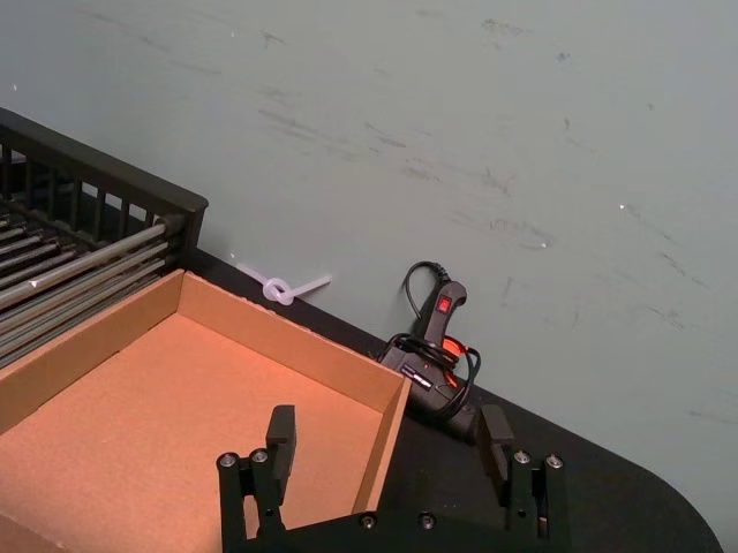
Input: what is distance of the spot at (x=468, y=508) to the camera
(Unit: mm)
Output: I'd say 306 mm.
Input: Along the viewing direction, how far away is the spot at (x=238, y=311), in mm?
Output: About 357 mm.
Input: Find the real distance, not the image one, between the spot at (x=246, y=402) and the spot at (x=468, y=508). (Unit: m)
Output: Looks like 0.169 m.
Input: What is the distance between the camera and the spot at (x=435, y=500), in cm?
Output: Estimated at 30.2 cm.
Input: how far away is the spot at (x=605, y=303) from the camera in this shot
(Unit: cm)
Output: Its depth is about 36.8 cm.
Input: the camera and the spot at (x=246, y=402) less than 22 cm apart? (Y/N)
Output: N
